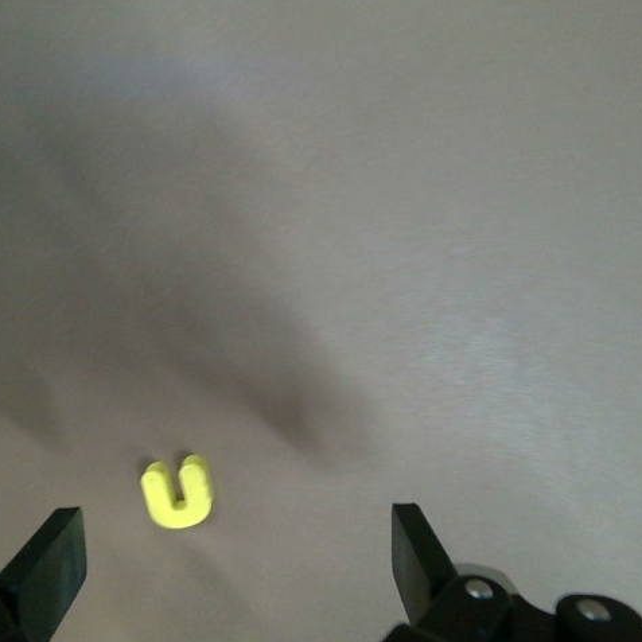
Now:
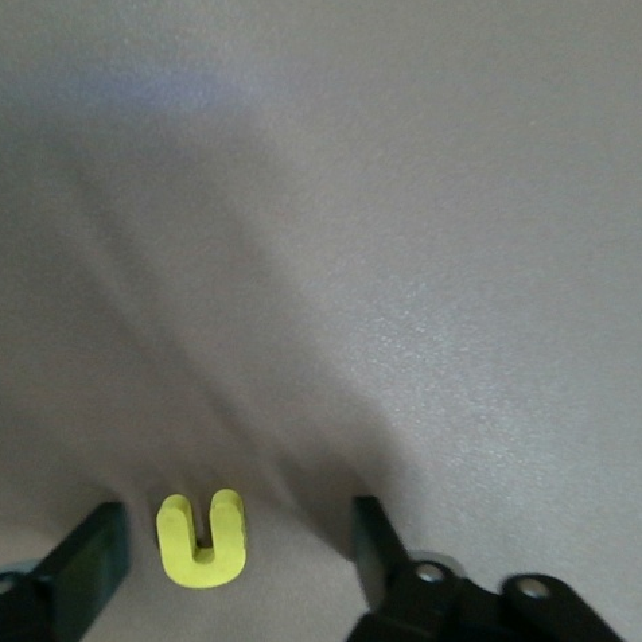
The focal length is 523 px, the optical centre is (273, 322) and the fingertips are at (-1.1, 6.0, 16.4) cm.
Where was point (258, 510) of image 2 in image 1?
[227, 462]
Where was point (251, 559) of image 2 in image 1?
[217, 503]
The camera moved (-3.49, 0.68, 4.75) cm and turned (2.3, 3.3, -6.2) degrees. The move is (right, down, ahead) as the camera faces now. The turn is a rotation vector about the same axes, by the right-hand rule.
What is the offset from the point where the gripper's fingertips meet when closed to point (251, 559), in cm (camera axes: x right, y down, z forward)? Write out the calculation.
Same point in image 1: (217, 503)
Lens distortion: small
With the camera's turn undone = (217, 503) rotated by (-2.3, -3.3, 6.2) degrees = (164, 520)
Shift in x = 164 - 251 = -87 px
Pixels from centre = 164 - 273 = -109 px
Depth = (focal length * move right - pixels from centre * move ahead) / shift = (523 * (-3.49) - (-109) * 4.75) / (-87) = (-1825.27 - (-517.75)) / (-87) = -1307.52 / (-87) = 15.0 cm
Right of the camera = (x - centre x) * depth / focal length = (251 - 273) * 15.0 / 523 = -0.6 cm
Down from the camera = (y - centre y) * depth / focal length = (559 - 322) * 15.0 / 523 = 6.8 cm
Offset = (right, down, depth) - fingertips = (-0.6, 6.8, 15.0) - (-1.1, 6.0, 16.4) = (0.5, 0.8, -1.4) cm
If I closed now, would that point be between the fingertips? yes
